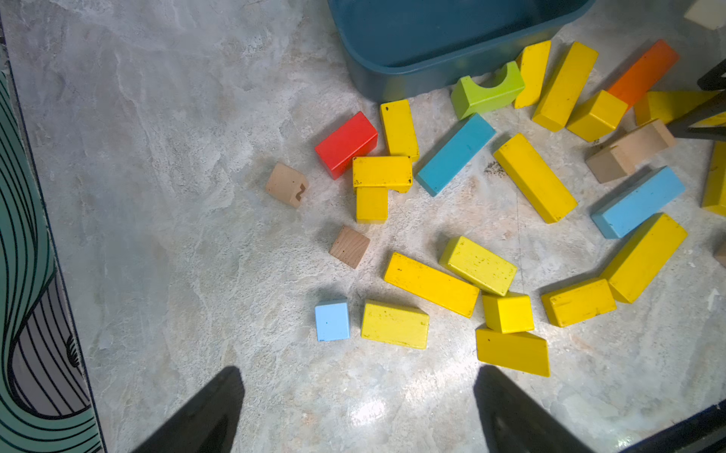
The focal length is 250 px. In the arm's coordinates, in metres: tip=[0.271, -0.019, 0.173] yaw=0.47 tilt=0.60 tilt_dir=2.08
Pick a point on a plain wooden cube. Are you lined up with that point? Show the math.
Plain wooden cube: at (286, 187)
Spot straight below the gripper: (363, 309)
Gap right in the image ~ -0.072 m
Gap up in the image ~ 0.105 m
Image right, in the arm's axes = (cos(yaw), sin(yaw)) = (cos(0.47), sin(0.47)) = (0.892, 0.453)
Image up, in the arm's axes = (-sin(yaw), cos(yaw)) = (-0.453, 0.892)
Move = gap right * image right + gap up * image up = -0.072 * (0.892, 0.453) + 0.105 * (-0.453, 0.892) = (-0.112, 0.061) m
Target = tip + move = (0.271, -0.019) + (-0.112, 0.061) = (0.159, 0.042) m
Distance to move = sqrt((-0.112)**2 + 0.061**2) = 0.128 m
Lined up (within 0.02 m)? 0.128 >= 0.02, so no
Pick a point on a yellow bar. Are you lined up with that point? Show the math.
Yellow bar: at (412, 276)
Spot straight below the gripper: (363, 309)
Gap right in the image ~ 0.047 m
Gap up in the image ~ 0.027 m
Image right, in the arm's axes = (cos(yaw), sin(yaw)) = (cos(0.47), sin(0.47)) = (0.892, 0.453)
Image up, in the arm's axes = (-sin(yaw), cos(yaw)) = (-0.453, 0.892)
Move = gap right * image right + gap up * image up = 0.047 * (0.892, 0.453) + 0.027 * (-0.453, 0.892) = (0.030, 0.045) m
Target = tip + move = (0.271, -0.019) + (0.030, 0.045) = (0.301, 0.026) m
Distance to move = sqrt(0.030**2 + 0.045**2) = 0.054 m
Lined up (within 0.02 m)? 0.054 >= 0.02, so no
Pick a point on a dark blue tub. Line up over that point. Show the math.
Dark blue tub: at (414, 44)
Spot straight below the gripper: (363, 309)
Gap right in the image ~ 0.058 m
Gap up in the image ~ 0.264 m
Image right, in the arm's axes = (cos(yaw), sin(yaw)) = (cos(0.47), sin(0.47)) = (0.892, 0.453)
Image up, in the arm's axes = (-sin(yaw), cos(yaw)) = (-0.453, 0.892)
Move = gap right * image right + gap up * image up = 0.058 * (0.892, 0.453) + 0.264 * (-0.453, 0.892) = (-0.068, 0.262) m
Target = tip + move = (0.271, -0.019) + (-0.068, 0.262) = (0.203, 0.243) m
Distance to move = sqrt((-0.068)**2 + 0.262**2) = 0.271 m
Lined up already (within 0.02 m)? 0.271 >= 0.02, so no
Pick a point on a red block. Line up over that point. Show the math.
Red block: at (351, 142)
Spot straight below the gripper: (363, 309)
Gap right in the image ~ -0.011 m
Gap up in the image ~ 0.147 m
Image right, in the arm's axes = (cos(yaw), sin(yaw)) = (cos(0.47), sin(0.47)) = (0.892, 0.453)
Image up, in the arm's axes = (-sin(yaw), cos(yaw)) = (-0.453, 0.892)
Move = gap right * image right + gap up * image up = -0.011 * (0.892, 0.453) + 0.147 * (-0.453, 0.892) = (-0.076, 0.126) m
Target = tip + move = (0.271, -0.019) + (-0.076, 0.126) = (0.195, 0.107) m
Distance to move = sqrt((-0.076)**2 + 0.126**2) = 0.147 m
Lined up already (within 0.02 m)? 0.147 >= 0.02, so no
